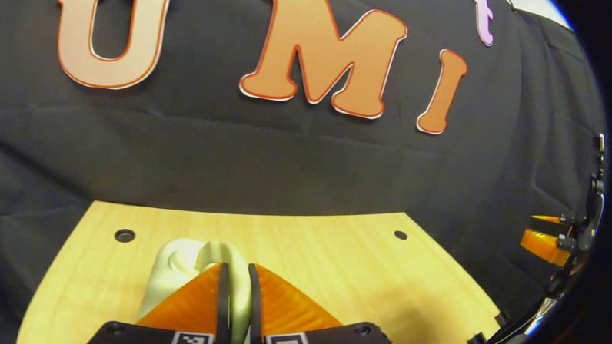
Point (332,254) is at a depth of 69.4 centimeters.
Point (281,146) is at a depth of 60.7 centimeters.
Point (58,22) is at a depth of 21.2 centimeters.
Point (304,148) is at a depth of 62.6 centimeters.
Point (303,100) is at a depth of 54.8 centimeters.
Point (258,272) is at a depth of 12.9 centimeters.
